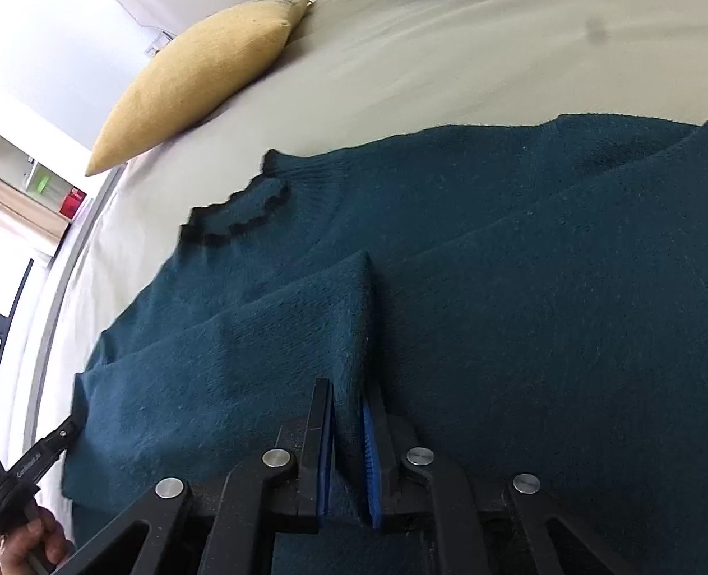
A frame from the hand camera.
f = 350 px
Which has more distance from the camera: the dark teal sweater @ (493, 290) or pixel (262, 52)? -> Pixel (262, 52)
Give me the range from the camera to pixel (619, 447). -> 0.071m
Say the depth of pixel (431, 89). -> 0.197m
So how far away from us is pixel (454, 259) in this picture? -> 0.131m
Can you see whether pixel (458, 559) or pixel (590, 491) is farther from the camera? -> Pixel (590, 491)
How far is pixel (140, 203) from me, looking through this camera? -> 0.446m
